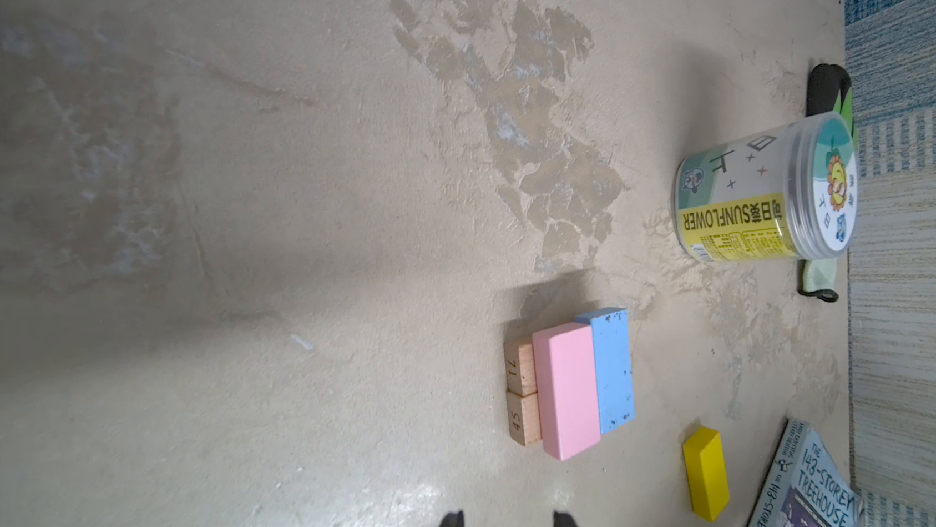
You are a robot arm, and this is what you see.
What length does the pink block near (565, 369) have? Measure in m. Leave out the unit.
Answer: 0.06
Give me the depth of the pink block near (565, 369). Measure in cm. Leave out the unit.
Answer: 19
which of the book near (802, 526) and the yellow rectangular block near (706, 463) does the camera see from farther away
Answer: book
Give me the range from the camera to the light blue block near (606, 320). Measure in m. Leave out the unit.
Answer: 0.20
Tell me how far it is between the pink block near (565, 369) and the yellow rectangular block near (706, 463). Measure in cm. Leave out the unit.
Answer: 18
